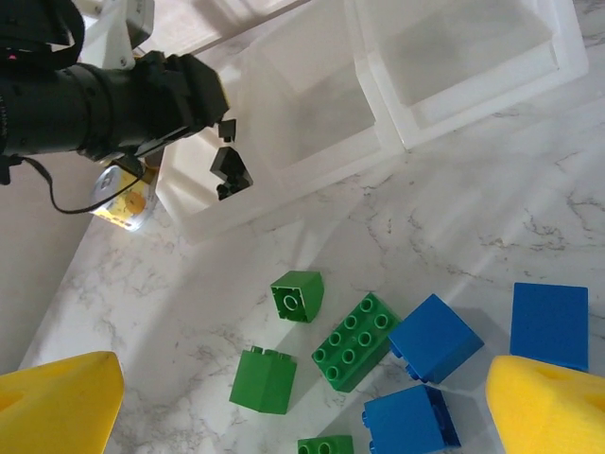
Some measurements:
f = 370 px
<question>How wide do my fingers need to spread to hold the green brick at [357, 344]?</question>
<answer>3.6 cm</answer>
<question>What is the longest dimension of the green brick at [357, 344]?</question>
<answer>6.2 cm</answer>
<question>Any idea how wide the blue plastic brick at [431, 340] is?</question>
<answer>3.9 cm</answer>
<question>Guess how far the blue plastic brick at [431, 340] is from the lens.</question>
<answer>21.1 cm</answer>
